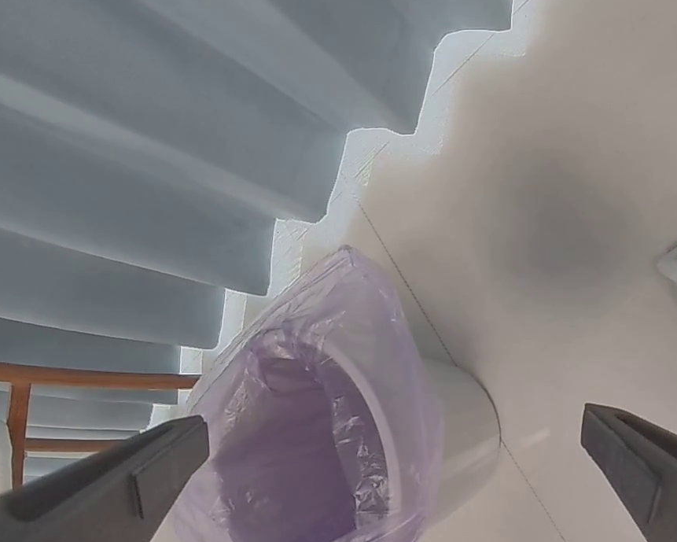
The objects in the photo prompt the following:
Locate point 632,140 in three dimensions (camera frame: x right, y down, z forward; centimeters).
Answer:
(33.2, -14.4, 37.1)

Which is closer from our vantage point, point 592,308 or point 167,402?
point 592,308

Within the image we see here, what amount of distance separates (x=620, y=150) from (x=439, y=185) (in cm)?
24.7

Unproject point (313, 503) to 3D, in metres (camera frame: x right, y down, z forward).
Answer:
(-0.032, 0.252, 0.418)

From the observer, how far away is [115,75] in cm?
39.6

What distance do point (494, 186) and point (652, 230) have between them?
0.204 m

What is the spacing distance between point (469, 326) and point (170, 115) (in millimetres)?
442

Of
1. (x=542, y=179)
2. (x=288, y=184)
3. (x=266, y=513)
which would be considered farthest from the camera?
(x=288, y=184)

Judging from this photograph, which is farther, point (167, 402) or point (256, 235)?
point (167, 402)

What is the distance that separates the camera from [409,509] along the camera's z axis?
0.775 feet

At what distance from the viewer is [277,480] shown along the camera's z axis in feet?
1.342

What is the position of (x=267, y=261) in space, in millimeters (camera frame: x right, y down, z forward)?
(-124, -16, 719)

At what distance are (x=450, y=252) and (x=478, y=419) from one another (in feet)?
0.710

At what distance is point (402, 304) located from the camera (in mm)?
564

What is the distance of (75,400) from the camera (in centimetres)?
80.4

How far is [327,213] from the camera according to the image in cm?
70.1

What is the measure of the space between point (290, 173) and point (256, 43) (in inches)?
7.54

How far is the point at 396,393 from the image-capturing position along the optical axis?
0.269 metres

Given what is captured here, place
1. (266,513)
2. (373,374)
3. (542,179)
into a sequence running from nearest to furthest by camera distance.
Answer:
(373,374) < (266,513) < (542,179)

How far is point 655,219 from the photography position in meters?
0.346

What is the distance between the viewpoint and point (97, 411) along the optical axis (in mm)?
854

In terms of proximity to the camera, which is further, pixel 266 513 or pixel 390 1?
pixel 390 1

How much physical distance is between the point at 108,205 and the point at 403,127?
42.9 centimetres
